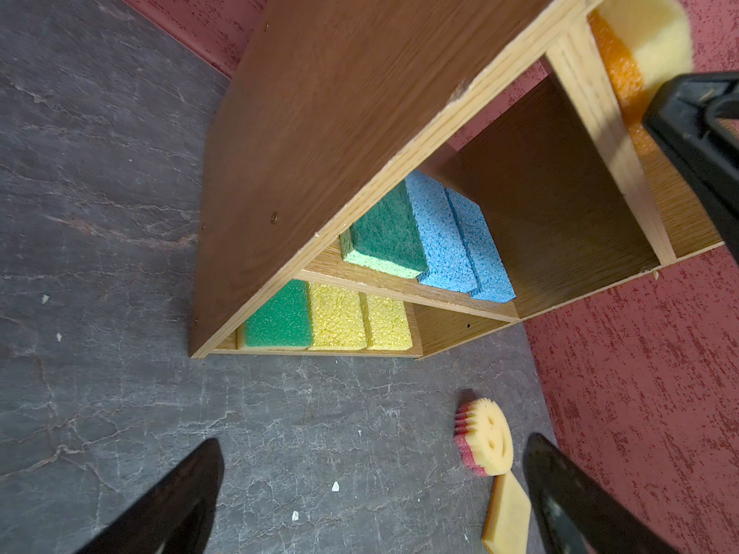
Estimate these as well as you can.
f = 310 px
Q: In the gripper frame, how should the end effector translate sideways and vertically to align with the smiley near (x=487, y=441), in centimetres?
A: Right: 17.4 cm / down: 32.7 cm
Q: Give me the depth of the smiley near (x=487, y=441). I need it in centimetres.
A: 46.5 cm
